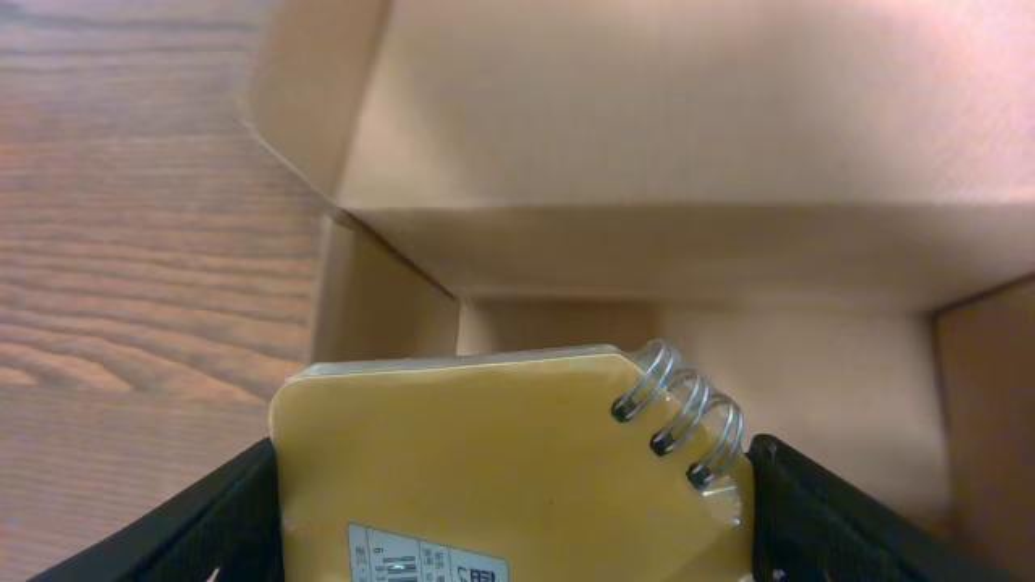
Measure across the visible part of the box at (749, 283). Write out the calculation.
Physical size ≈ 19.2 cm
Endpoints: (321, 283), (1003, 283)
Apparent size = 1003 − 321 = 682 px
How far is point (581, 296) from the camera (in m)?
0.214
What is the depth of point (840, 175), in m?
0.114
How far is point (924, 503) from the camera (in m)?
0.179
